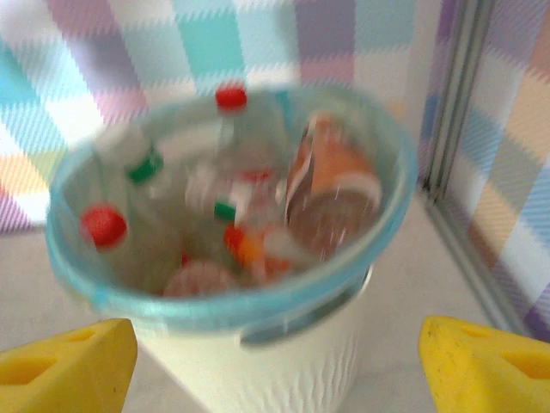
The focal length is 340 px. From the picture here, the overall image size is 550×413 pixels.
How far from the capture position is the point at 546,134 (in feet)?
1.319

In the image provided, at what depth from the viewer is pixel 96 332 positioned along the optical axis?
8.0 cm

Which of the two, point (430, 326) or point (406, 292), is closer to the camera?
point (430, 326)

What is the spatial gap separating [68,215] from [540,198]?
1.710 feet

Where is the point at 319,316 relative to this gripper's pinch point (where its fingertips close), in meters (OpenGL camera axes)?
(0.029, -0.033, -0.120)

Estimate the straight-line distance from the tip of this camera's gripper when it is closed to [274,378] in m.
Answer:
0.183

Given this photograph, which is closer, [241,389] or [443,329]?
[443,329]

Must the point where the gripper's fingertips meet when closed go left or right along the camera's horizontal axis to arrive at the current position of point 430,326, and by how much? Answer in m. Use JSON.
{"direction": "right", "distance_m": 0.040}

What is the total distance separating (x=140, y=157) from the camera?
286mm

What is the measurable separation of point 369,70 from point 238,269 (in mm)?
407

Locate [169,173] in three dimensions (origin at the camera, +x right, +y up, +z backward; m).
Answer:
(-0.093, 0.032, -0.311)

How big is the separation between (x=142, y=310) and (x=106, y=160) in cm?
16.5

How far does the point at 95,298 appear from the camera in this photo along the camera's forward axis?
173 millimetres

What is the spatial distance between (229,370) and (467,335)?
19.2cm

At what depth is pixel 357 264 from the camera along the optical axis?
0.176 meters

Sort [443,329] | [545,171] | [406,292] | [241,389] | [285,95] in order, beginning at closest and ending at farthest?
[443,329]
[241,389]
[285,95]
[545,171]
[406,292]

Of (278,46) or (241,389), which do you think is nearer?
(241,389)

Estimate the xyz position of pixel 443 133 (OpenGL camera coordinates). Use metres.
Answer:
(0.310, 0.133, -0.602)

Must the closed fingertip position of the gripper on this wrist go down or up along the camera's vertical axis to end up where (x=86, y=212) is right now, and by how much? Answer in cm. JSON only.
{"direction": "up", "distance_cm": 3.2}

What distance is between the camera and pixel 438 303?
46.6 cm

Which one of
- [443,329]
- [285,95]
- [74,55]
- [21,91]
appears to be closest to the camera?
[443,329]

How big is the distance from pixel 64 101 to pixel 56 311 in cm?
34.8

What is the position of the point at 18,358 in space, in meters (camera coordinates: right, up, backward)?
(-0.053, -0.032, -0.070)

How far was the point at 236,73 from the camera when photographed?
1.788 feet

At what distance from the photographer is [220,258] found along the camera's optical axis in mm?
358

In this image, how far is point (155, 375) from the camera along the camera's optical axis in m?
0.442

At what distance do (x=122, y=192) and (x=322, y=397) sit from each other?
0.877ft
